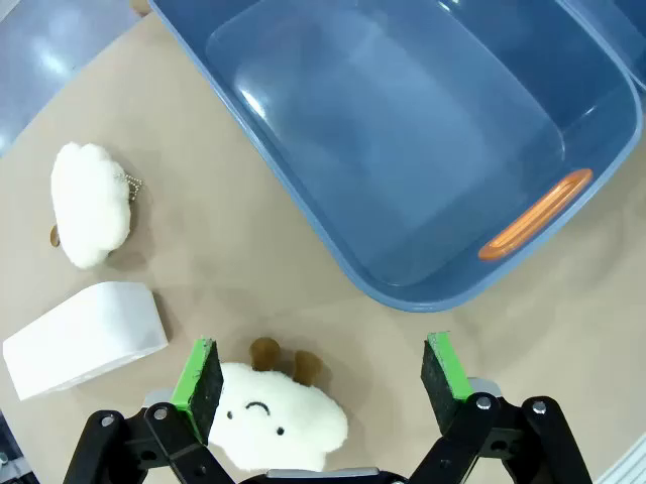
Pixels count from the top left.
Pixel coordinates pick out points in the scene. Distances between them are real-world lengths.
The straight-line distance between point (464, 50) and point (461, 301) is 0.22m.
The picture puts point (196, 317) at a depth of 0.25m.
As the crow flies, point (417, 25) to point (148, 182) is 0.26m.
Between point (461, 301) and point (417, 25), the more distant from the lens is point (417, 25).
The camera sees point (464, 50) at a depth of 0.25m.
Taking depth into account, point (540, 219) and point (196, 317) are 0.23m apart.
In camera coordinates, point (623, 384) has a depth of 0.21m.
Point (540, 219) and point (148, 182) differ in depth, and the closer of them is point (540, 219).
